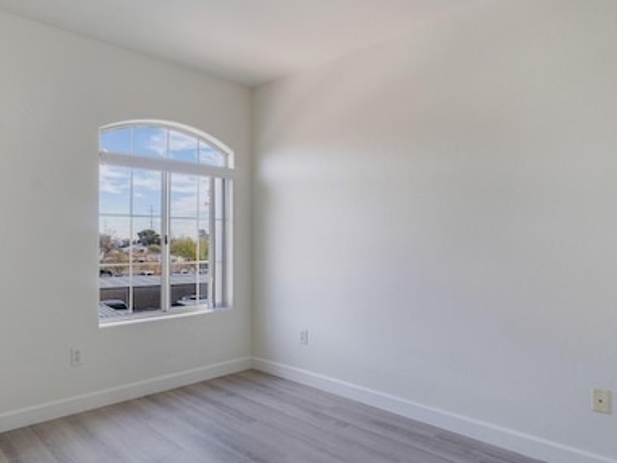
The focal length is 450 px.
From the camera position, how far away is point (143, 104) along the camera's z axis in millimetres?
3365

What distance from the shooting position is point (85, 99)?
301 cm

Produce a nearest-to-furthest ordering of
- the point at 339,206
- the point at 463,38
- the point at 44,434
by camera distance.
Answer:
the point at 44,434, the point at 463,38, the point at 339,206

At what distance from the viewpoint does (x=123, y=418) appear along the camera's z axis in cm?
285

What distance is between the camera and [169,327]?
138 inches

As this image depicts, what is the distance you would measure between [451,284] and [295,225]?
1.40m

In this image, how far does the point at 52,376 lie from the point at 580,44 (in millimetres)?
3730

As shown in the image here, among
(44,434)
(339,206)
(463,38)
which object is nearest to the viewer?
(44,434)

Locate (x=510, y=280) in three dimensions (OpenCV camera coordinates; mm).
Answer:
(1151, 293, 2814)

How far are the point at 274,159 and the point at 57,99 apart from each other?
1.88 metres

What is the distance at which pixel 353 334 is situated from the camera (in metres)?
3.49

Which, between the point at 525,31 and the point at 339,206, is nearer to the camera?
the point at 525,31

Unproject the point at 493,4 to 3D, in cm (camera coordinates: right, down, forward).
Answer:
(107, -136, 291)

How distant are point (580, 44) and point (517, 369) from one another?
1811 mm

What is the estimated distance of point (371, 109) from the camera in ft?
11.3

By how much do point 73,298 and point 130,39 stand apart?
6.27 ft

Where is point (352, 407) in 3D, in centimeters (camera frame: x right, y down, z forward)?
(30, 129, 332)

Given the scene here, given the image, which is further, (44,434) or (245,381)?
(245,381)

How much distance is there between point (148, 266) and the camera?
3513 millimetres

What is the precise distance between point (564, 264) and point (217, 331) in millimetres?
2619

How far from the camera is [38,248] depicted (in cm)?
274

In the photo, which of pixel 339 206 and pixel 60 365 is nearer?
pixel 60 365

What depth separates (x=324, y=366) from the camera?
12.0 feet
